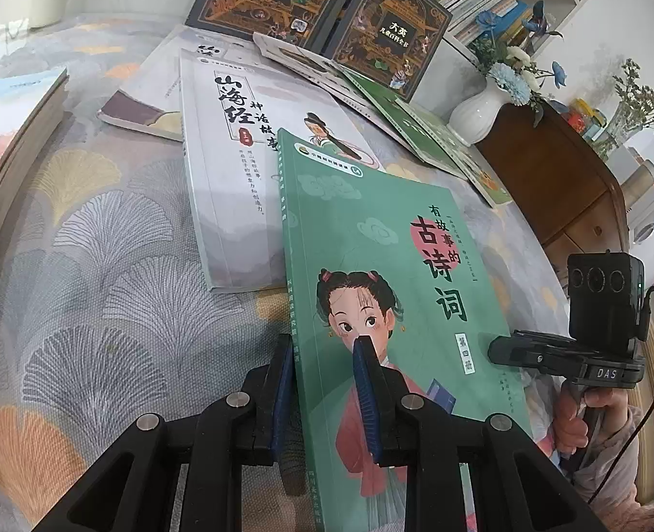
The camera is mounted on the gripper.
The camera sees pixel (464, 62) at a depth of 505 mm.
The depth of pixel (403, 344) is 152 mm.
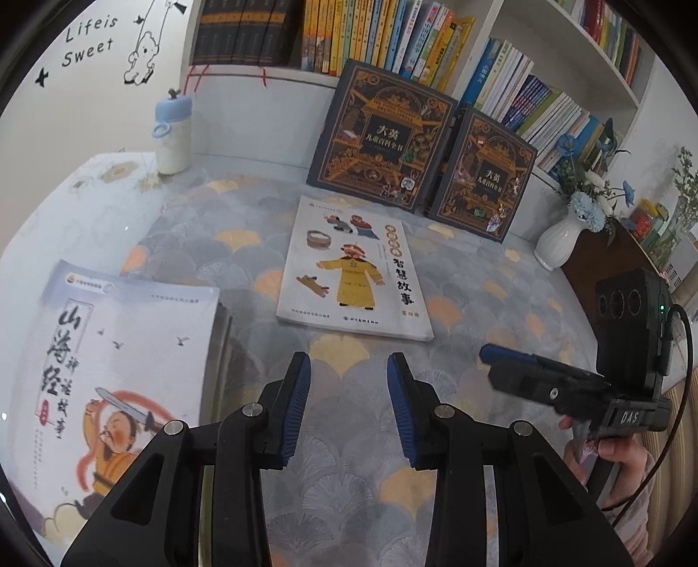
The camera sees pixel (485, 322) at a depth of 331 mm.
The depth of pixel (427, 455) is 62 mm.
